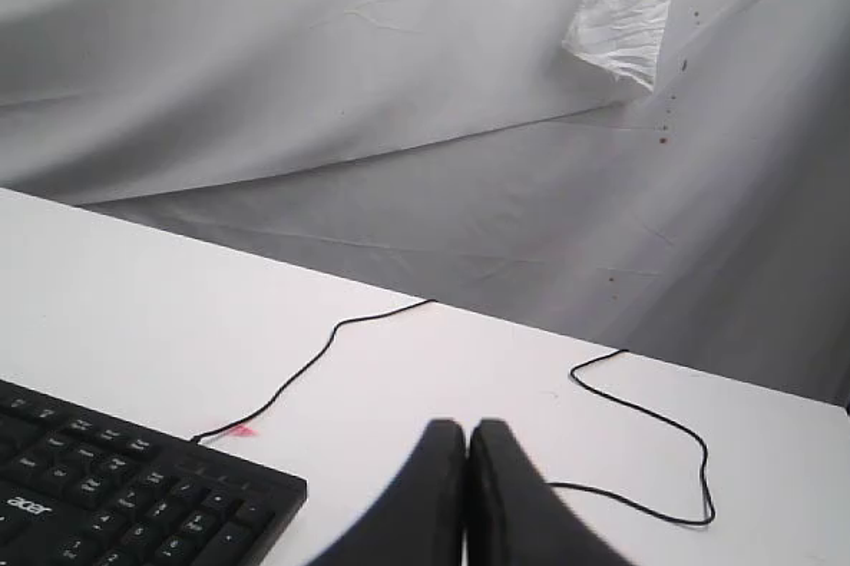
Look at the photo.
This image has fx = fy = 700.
To aim at the keyboard seen at (129, 533), where should the TCP go, across and up or down in metres? Round it.
left 0.16, down 0.15
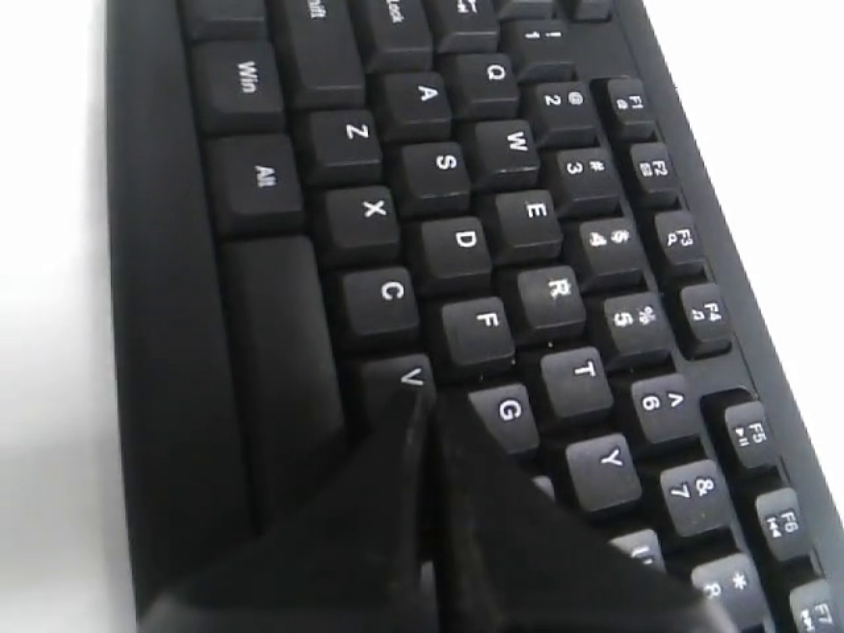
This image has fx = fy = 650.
To aim at the keyboard seen at (449, 252), where should the TCP go, across and up or down in metres? Round it.
right 0.00, up 0.03
